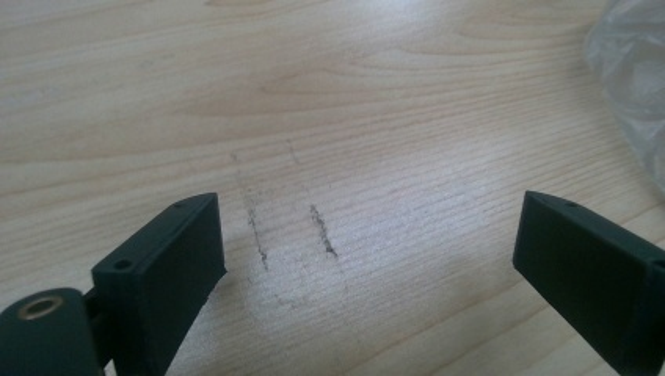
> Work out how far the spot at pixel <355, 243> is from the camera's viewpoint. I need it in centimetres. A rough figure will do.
11
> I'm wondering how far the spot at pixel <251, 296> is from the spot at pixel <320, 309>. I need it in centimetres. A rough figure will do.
2
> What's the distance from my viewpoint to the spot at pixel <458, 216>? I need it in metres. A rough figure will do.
0.12
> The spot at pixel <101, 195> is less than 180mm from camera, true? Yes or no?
Yes.
